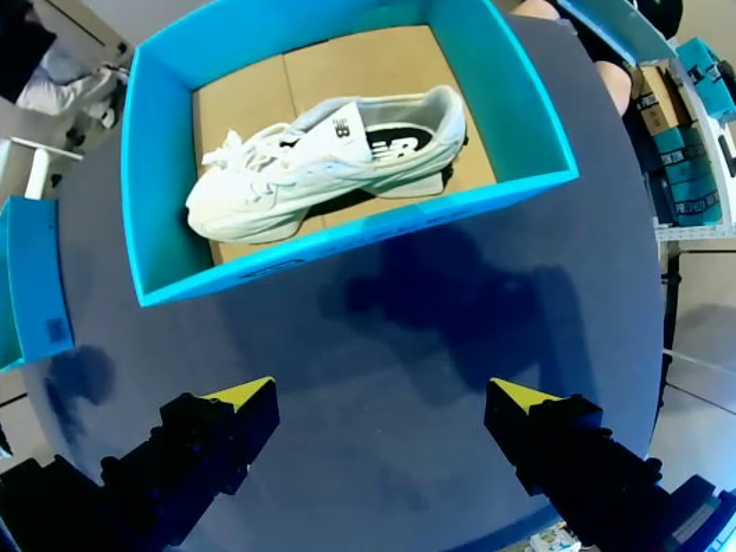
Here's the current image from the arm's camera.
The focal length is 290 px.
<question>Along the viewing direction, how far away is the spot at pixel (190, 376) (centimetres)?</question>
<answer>33.2 centimetres.</answer>
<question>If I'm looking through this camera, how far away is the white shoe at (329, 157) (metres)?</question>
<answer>0.196 metres.</answer>
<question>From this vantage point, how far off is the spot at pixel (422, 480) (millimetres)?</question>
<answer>336 millimetres.</answer>
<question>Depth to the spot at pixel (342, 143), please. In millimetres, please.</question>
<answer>201 millimetres.</answer>
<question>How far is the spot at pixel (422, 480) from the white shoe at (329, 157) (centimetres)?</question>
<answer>41.4 centimetres.</answer>
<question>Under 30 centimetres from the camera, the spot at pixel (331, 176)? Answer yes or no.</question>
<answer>Yes.</answer>
